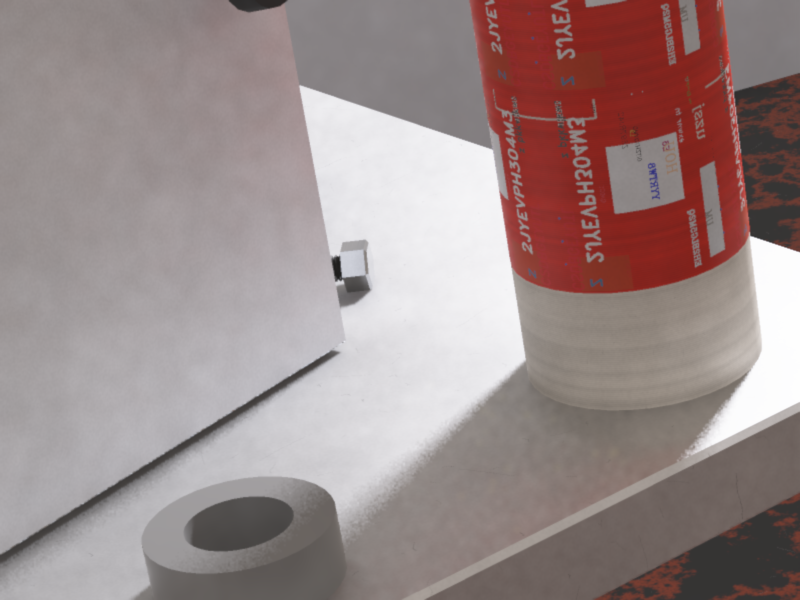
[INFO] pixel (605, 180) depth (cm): 85.0
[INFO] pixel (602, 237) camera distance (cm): 85.8
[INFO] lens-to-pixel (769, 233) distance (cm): 334.7
